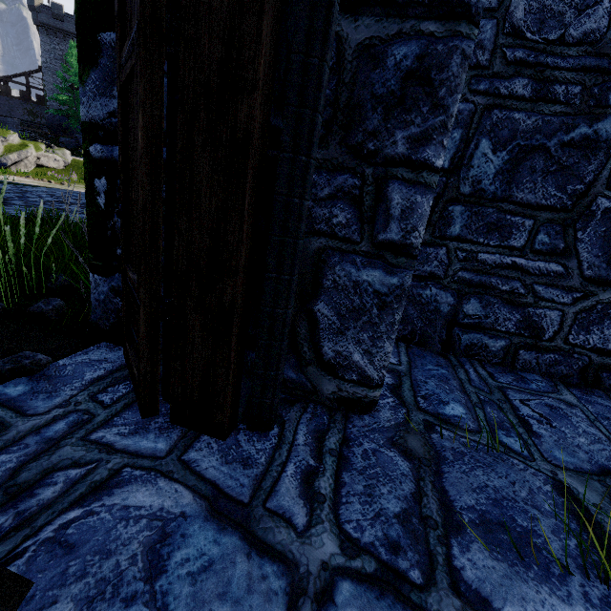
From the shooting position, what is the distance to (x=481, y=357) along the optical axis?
336 centimetres

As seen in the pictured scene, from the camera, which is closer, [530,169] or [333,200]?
[333,200]

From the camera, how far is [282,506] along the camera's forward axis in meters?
1.39

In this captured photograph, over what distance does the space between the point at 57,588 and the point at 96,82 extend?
2.60 m

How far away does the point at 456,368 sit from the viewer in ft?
10.2

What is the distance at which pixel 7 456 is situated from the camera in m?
1.41

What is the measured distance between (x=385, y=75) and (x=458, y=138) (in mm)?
1748

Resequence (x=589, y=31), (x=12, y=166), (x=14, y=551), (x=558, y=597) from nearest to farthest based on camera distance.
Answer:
1. (x=14, y=551)
2. (x=558, y=597)
3. (x=589, y=31)
4. (x=12, y=166)

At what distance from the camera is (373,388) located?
2066 millimetres

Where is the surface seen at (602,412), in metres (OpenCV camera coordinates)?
(2.63, 0.95, 2.70)

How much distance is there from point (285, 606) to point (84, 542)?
77cm

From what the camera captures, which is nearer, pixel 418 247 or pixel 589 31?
pixel 418 247

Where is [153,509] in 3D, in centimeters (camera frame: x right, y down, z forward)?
(-64, 86, 129)

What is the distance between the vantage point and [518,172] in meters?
2.85

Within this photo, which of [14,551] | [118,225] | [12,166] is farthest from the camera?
[12,166]

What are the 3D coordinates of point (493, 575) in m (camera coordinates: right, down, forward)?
(0.77, 1.10, 1.25)

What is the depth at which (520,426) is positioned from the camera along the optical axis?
2301 mm

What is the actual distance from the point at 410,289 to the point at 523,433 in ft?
5.43

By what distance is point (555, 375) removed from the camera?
322cm

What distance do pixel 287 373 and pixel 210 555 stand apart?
3.70 feet

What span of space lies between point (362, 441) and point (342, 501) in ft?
1.51

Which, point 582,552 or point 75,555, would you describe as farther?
point 582,552

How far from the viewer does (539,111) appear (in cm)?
270
